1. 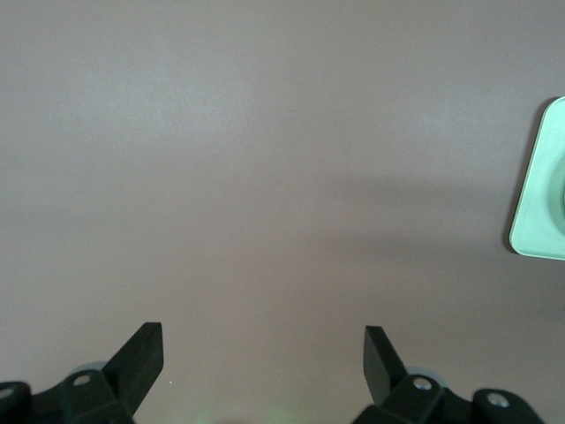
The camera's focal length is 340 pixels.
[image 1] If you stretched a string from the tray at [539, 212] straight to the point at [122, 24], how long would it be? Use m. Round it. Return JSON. {"value_m": 0.75}
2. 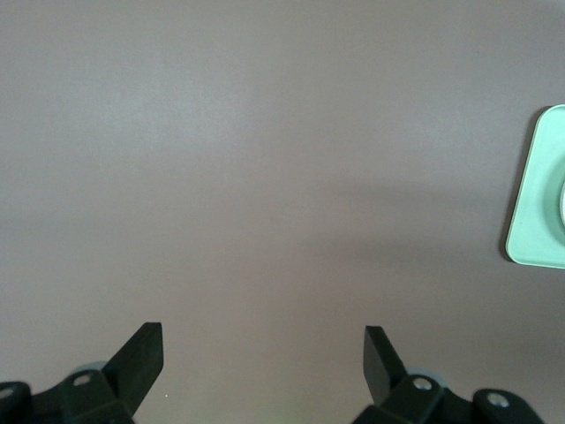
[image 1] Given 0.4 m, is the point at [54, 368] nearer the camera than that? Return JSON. {"value": false}
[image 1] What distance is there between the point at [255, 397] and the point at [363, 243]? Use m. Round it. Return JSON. {"value_m": 0.36}
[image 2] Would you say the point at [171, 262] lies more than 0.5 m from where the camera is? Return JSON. {"value": true}
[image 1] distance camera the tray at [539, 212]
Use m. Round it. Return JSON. {"value_m": 0.58}
